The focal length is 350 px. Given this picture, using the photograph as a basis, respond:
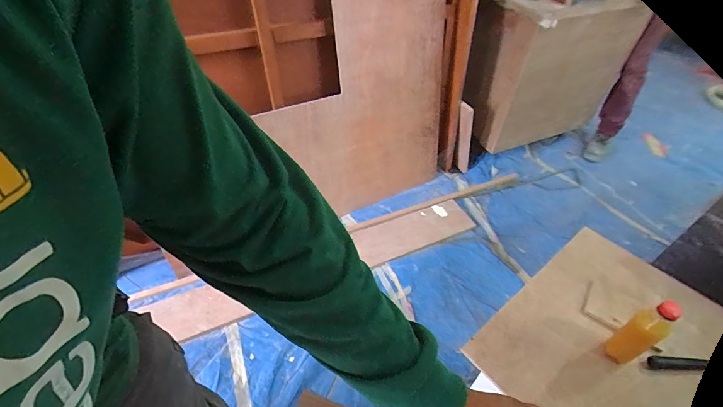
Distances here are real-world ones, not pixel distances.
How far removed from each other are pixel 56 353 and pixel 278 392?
100.4cm

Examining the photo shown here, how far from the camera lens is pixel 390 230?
1.49 metres

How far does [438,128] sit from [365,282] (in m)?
1.48

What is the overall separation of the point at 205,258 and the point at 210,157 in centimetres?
9.2

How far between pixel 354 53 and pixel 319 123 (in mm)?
286

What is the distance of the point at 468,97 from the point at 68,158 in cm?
193.2

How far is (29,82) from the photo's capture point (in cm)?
14.6

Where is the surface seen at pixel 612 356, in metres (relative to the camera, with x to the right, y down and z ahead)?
(0.492, 0.300, 0.693)

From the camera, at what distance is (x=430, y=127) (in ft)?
5.37

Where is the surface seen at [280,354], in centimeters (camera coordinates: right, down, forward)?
(-26.3, 49.0, 115.1)

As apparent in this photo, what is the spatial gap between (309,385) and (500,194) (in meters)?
1.18

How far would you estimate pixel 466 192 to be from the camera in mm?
1655

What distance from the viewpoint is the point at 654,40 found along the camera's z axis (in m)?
1.55

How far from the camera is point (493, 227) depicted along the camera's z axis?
1551mm

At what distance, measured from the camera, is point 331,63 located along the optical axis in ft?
4.19

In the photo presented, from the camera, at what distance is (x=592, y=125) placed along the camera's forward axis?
6.084ft

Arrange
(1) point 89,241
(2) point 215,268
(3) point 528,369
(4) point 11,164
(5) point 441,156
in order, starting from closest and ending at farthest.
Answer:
1. (4) point 11,164
2. (1) point 89,241
3. (2) point 215,268
4. (3) point 528,369
5. (5) point 441,156

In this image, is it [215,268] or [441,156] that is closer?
[215,268]

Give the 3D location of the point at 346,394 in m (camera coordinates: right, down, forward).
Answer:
(-0.047, 0.580, 1.073)

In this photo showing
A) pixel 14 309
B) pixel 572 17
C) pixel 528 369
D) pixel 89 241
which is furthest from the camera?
pixel 572 17

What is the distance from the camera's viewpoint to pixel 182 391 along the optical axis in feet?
1.64

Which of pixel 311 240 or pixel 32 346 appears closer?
pixel 32 346

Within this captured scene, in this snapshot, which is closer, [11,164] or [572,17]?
[11,164]
